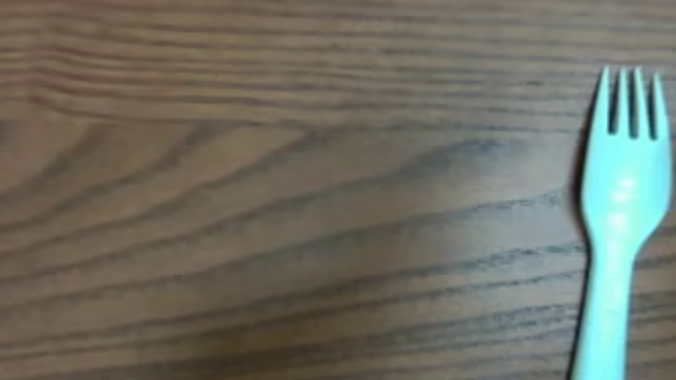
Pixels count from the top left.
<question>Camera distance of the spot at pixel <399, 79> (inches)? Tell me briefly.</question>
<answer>The range from the camera to the spot at pixel <399, 79> is 8.0 in.</answer>
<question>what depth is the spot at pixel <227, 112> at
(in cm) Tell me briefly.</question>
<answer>Measured from the camera, the spot at pixel <227, 112> is 20.9 cm away.</answer>
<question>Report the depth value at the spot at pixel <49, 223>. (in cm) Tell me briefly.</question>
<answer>Along the camera's viewing axis, the spot at pixel <49, 223> is 21.3 cm out.</answer>
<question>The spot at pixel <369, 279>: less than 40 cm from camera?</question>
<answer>Yep</answer>
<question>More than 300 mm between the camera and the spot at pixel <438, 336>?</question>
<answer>Nope</answer>
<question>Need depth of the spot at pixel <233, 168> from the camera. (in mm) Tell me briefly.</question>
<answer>The distance between the lens and the spot at pixel <233, 168> is 207 mm.</answer>
